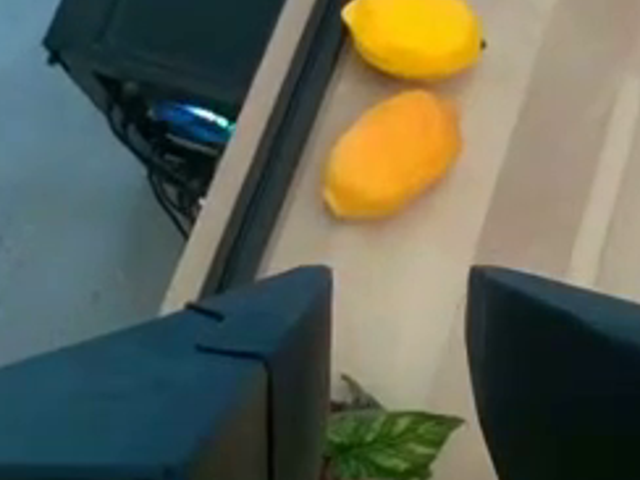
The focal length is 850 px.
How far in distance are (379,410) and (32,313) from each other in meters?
0.96

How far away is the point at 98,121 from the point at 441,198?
94.4cm

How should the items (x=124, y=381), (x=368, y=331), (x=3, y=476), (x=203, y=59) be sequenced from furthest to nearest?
(x=203, y=59) > (x=368, y=331) > (x=124, y=381) > (x=3, y=476)

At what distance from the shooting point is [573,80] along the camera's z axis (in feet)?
1.47

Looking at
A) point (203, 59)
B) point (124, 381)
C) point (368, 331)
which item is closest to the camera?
point (124, 381)

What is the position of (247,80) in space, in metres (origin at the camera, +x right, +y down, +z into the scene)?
(-0.069, -0.154, 0.808)

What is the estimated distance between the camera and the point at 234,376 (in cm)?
6.5

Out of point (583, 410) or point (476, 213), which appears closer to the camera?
point (583, 410)

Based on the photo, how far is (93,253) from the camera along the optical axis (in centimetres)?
123.9

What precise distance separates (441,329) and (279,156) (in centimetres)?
11.8

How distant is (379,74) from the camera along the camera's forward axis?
1.459 feet

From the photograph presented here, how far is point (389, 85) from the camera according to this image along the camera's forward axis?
0.44m

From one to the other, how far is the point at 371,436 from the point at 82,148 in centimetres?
100.9

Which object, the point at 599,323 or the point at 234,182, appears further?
the point at 234,182

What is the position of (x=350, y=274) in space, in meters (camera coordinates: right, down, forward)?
(0.015, 0.016, 0.429)

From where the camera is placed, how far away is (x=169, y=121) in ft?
3.09

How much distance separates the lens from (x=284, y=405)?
0.07 metres

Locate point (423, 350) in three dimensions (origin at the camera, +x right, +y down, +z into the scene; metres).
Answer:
(0.051, 0.053, 0.422)

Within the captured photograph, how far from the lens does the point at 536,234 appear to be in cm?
43.2

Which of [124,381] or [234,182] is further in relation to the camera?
[234,182]

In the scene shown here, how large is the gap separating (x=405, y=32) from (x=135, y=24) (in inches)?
18.83

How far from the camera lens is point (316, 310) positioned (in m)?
0.09

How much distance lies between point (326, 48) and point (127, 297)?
858 mm
